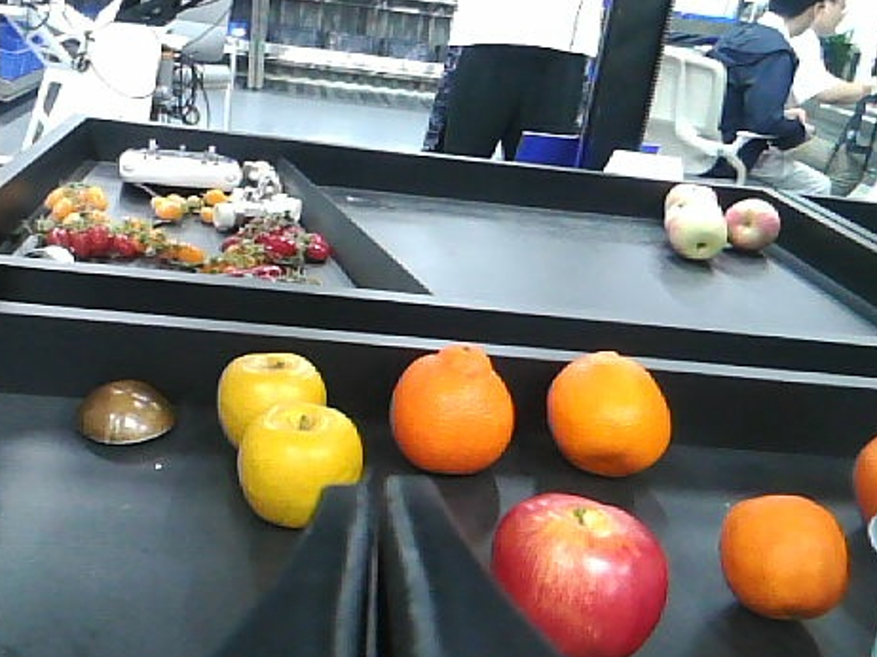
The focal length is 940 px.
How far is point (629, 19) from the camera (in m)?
2.069
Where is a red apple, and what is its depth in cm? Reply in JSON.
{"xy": [754, 225], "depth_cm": 143.7}
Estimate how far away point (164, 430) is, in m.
0.705
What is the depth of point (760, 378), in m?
0.804
